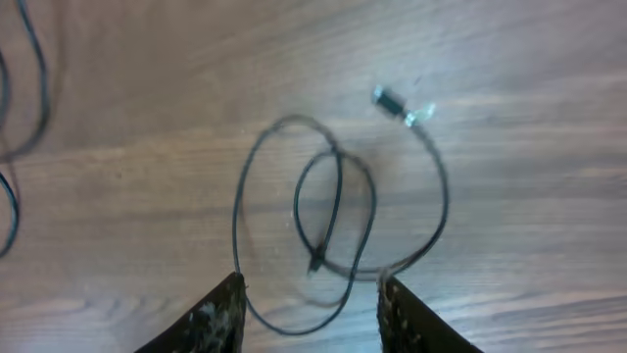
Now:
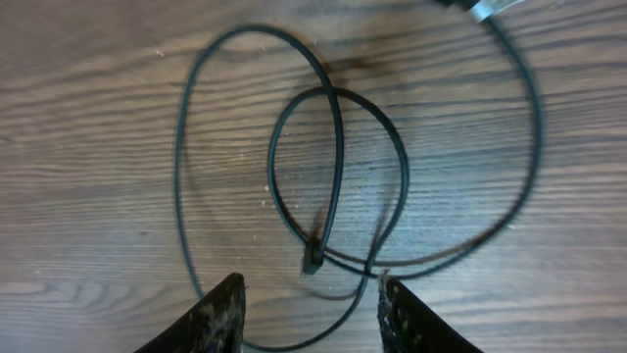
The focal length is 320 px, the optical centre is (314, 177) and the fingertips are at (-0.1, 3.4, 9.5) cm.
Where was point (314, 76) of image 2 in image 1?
[327, 148]
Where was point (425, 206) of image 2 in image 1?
[386, 228]
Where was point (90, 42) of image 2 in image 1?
[202, 121]
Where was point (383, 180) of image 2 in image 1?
[362, 209]
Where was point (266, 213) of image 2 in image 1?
[288, 232]
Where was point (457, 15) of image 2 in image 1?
[398, 123]
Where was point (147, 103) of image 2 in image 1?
[226, 159]
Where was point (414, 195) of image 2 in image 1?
[379, 220]
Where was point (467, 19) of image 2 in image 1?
[405, 126]
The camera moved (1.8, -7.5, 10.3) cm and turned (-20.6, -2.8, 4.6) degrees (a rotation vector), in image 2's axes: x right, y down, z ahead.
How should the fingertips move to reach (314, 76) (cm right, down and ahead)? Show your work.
Same point in image 1: (327, 148)
Lens distortion: small
Without the rotation = (327, 148) rotated by (20.6, 2.8, -4.6) degrees = (337, 20)
Disparity in y = 20 - 76 = -56 px
Pixels from centre = 20 - 177 = -157 px
Depth = (focal length × move down - pixels from centre × move ahead) / disparity = (320 × (-7.5) - (-157) × 10.3) / (-56) = (-2400 - (-1617.1)) / (-56) = -782.9 / (-56) = 14.0 cm
Right of the camera = (x - centre x) × depth / focal length = (314 - 314) × 14.0 / 320 = 0.0 cm
Down from the camera = (y - centre y) × depth / focal length = (76 - 177) × 14.0 / 320 = -4.4 cm
Offset = (right, down, depth) - fingertips = (0.0, -4.4, 14.0) - (-0.1, 3.4, 9.5) = (0.1, -7.8, 4.5) cm
Would the fingertips close on that exact spot? no
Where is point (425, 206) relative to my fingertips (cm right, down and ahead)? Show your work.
Same point in image 1: (386, 228)
Lens distortion: small
Without the rotation = (386, 228) rotated by (20.6, 2.8, -4.6) degrees = (403, 105)
Disparity in y = 105 - 206 = -101 px
Pixels from centre = 105 - 177 = -72 px
Depth = (focal length × move down - pixels from centre × move ahead) / disparity = (320 × (-7.5) - (-72) × 10.3) / (-101) = (-2400 - (-741.6)) / (-101) = -1658.4 / (-101) = 16.4 cm
Right of the camera = (x - centre x) × depth / focal length = (425 - 314) × 16.4 / 320 = 5.7 cm
Down from the camera = (y - centre y) × depth / focal length = (206 - 177) × 16.4 / 320 = 1.5 cm
Offset = (right, down, depth) - fingertips = (5.7, 1.5, 16.4) - (-0.1, 3.4, 9.5) = (5.8, -1.9, 6.9) cm
Would the fingertips close on that exact spot? no
